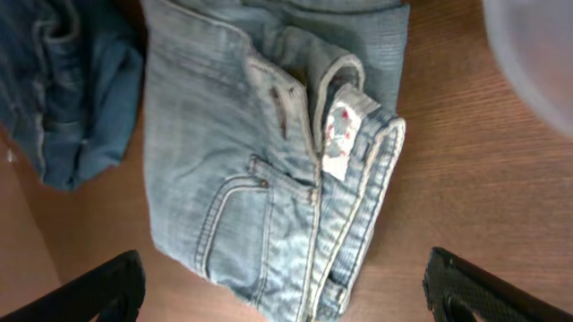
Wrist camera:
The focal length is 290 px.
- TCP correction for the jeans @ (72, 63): left by 6.3 inches; up by 1.7 inches
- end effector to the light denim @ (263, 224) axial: 3.7 inches
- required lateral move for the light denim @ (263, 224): left
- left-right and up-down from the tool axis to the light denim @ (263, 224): left by 0.6 inches; down by 2.3 inches
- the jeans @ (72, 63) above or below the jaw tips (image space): above
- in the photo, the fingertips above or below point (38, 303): above
